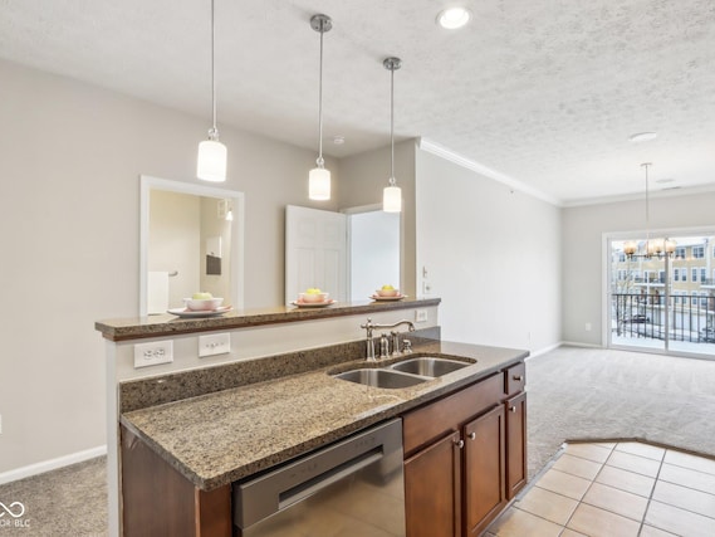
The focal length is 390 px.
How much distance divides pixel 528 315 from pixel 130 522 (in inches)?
225

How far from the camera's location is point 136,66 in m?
2.65

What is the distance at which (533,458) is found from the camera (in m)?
2.80

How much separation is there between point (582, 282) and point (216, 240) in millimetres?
6178

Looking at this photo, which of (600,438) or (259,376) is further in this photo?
(600,438)

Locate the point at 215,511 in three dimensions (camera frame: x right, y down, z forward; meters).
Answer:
(-0.34, 0.59, 0.97)

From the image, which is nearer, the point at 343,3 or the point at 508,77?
the point at 343,3

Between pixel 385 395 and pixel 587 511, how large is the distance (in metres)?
1.69

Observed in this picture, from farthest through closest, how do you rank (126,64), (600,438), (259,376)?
1. (600,438)
2. (126,64)
3. (259,376)

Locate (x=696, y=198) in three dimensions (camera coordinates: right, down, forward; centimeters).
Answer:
(526, -109, 583)

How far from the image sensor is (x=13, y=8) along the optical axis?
2099 mm

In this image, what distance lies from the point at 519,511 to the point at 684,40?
2912 mm

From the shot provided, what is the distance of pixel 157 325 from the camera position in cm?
146

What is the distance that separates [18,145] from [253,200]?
1673mm

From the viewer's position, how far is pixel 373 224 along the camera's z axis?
505 cm

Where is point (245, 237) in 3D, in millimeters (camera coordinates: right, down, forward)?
(-1040, -294, 3714)

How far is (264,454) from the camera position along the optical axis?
1035mm

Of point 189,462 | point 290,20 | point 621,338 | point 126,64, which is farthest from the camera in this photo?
point 621,338

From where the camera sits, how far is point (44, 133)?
8.98 ft

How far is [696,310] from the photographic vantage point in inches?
237

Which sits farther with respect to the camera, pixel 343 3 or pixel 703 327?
pixel 703 327

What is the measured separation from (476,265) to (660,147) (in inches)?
89.6

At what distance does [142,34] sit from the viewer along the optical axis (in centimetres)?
230
